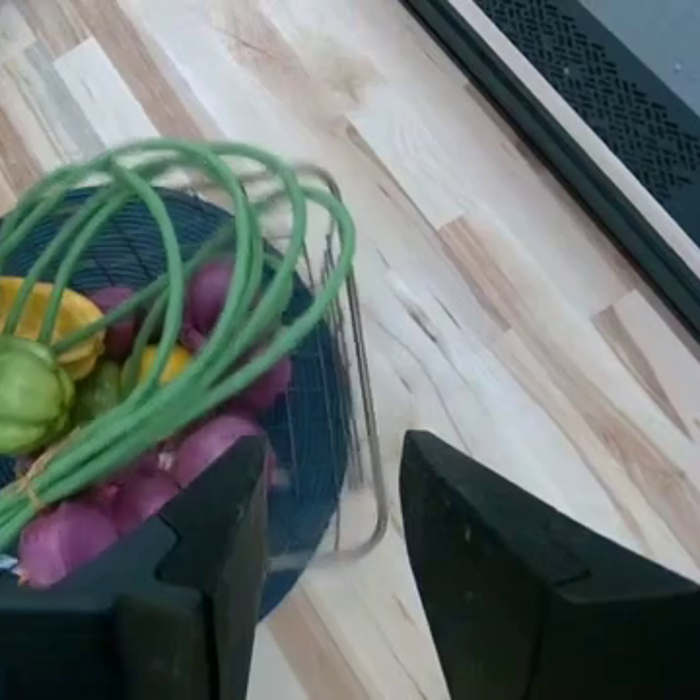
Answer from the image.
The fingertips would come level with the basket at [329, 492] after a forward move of 0.271m.
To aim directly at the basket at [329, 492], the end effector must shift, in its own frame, down.
